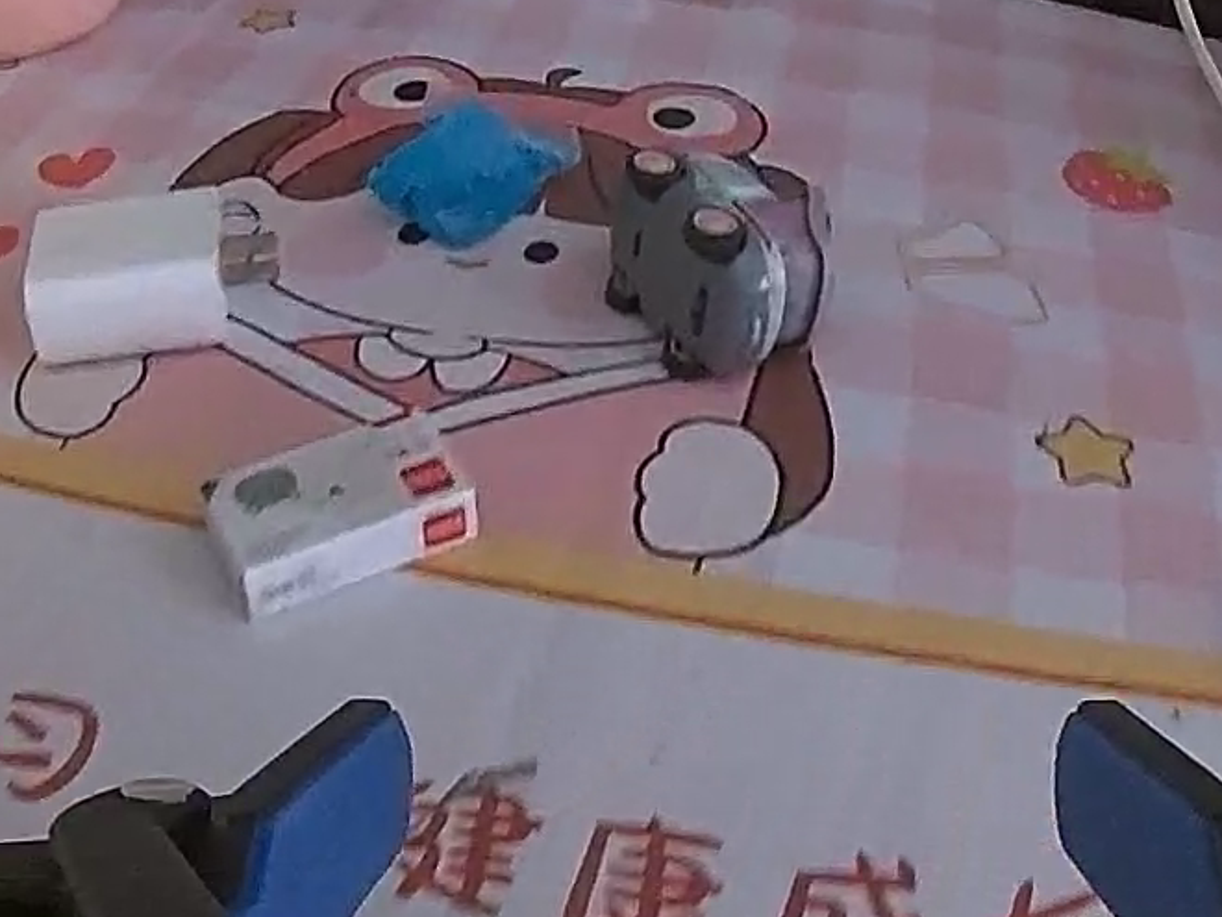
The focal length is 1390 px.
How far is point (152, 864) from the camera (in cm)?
8.0
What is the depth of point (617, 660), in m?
0.277
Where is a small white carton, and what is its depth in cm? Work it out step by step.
Pixel: (341, 514)
Edge pixels: (221, 554), (455, 471)
Span in the image = √((455 − 221)² + (554 − 471)²) = 248 px
Actual span ≈ 5.3 cm
Distance = focal length × actual span ÷ span in the image = 1390 × 5.3 ÷ 248 = 29.7 cm
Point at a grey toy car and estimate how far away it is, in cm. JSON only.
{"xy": [711, 263], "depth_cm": 32.2}
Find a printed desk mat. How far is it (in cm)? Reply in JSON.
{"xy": [776, 612], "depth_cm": 29.0}
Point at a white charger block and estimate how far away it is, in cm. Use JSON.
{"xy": [128, 278], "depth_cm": 31.7}
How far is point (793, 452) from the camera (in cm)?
32.8
